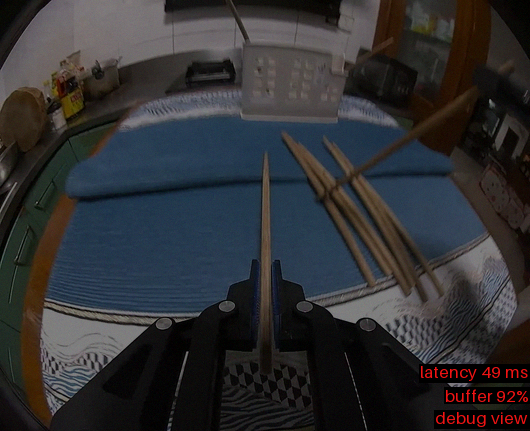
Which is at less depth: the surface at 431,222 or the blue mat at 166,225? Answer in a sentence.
The blue mat at 166,225 is nearer the lens.
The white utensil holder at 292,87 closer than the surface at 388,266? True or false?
False
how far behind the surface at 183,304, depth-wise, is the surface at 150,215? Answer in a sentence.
The gap is 5.2 centimeters.
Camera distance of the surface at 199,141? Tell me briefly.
Estimated at 27.4 centimeters.
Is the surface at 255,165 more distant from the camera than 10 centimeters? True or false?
True
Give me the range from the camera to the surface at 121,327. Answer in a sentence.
It's roughly 11.4 centimeters from the lens.
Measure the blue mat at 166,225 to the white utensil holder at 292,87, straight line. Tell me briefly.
About 28.9 centimeters.
